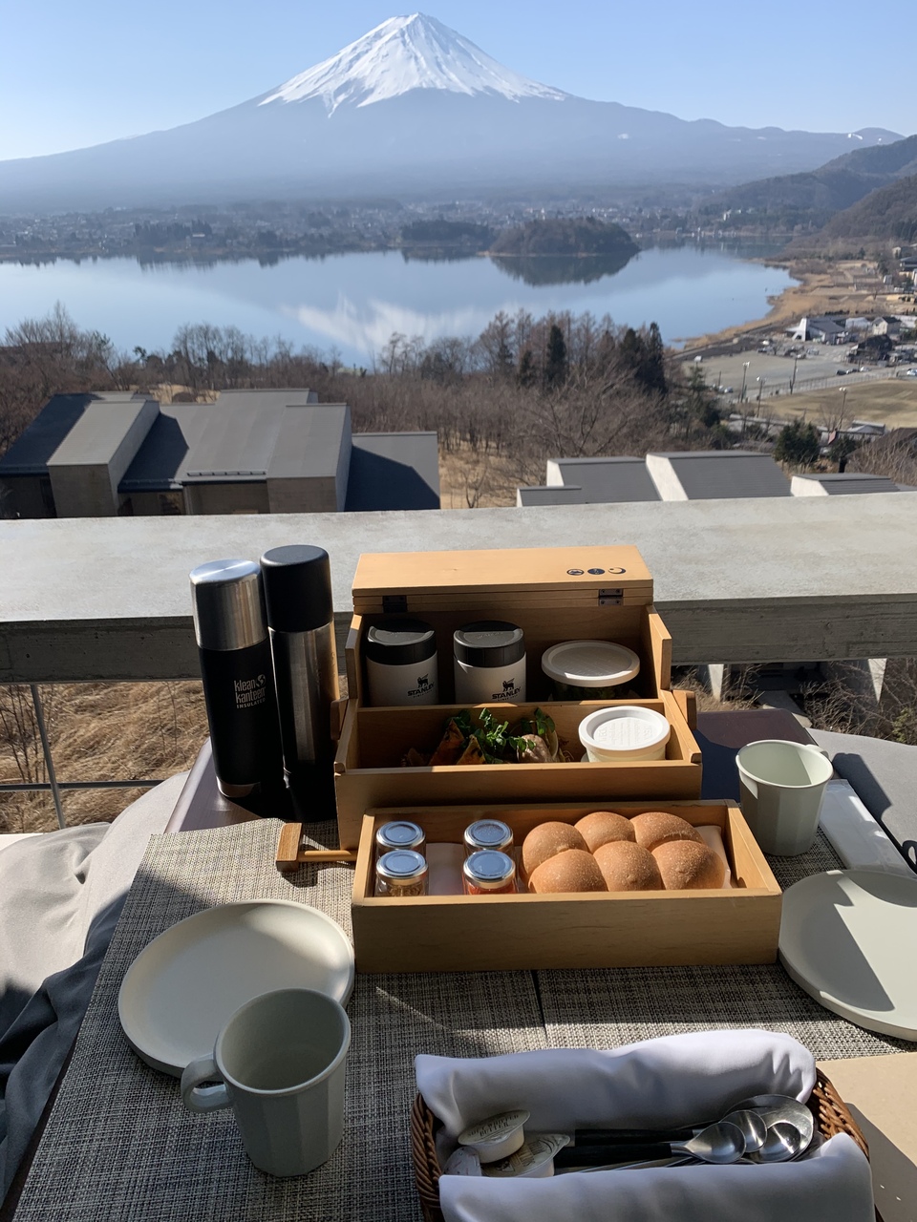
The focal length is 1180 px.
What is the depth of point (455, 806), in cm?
97.7
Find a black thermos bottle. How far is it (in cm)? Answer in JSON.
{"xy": [304, 671], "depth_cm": 107.1}
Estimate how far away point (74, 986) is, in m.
1.013
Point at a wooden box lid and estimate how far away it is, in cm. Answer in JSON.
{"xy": [501, 579], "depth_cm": 116.0}
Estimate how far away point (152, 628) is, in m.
1.607
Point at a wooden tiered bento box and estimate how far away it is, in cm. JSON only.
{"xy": [567, 915], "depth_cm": 87.5}
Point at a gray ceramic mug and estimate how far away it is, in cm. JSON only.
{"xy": [279, 1079], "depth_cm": 74.6}
